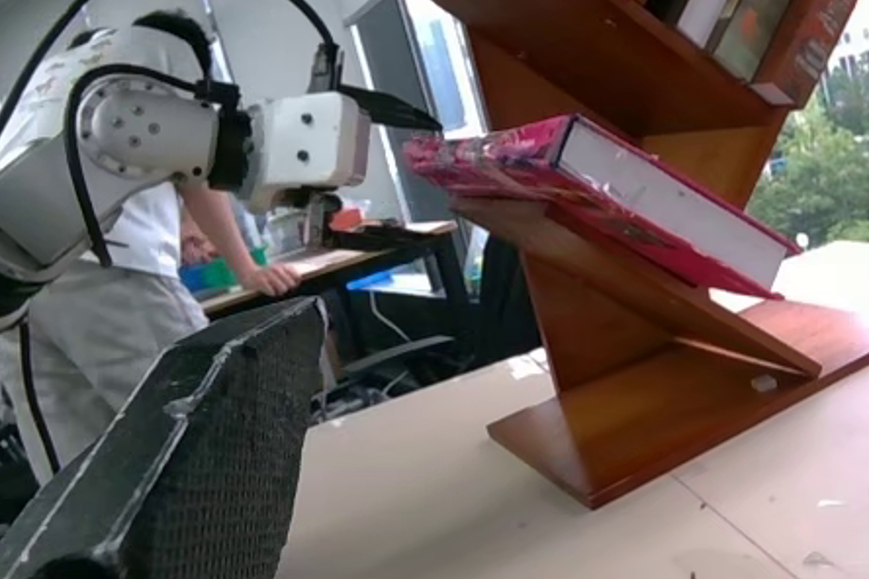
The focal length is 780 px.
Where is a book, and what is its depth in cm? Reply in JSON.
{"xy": [609, 192], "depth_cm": 35.5}
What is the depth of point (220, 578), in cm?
6.9
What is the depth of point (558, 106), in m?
0.595
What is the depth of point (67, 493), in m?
0.061
